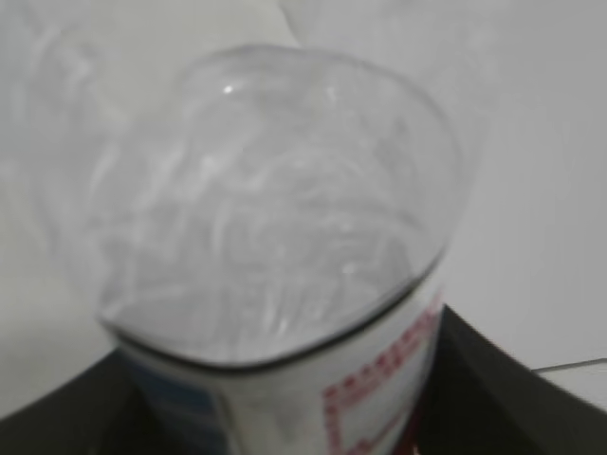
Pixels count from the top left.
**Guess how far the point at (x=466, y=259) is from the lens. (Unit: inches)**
approx. 13.9 in

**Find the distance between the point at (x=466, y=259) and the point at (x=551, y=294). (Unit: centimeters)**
approx. 6.0 cm

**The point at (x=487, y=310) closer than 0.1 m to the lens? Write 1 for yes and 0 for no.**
0

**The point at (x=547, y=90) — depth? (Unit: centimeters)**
approx. 32.4 cm

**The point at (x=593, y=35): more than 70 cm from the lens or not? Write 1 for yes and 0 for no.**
0

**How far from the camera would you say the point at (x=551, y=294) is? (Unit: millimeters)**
approx. 325 mm

